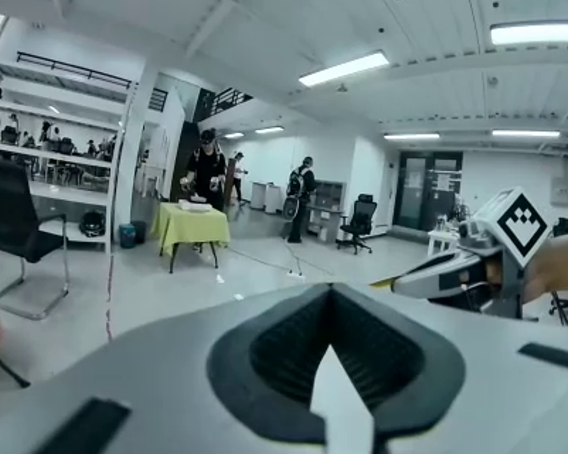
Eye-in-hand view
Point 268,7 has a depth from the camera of 1.47 metres.
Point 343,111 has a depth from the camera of 3.85 metres.
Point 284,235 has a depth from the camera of 4.31 metres.
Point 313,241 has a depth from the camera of 4.28 metres.
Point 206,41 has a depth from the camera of 2.20 metres.
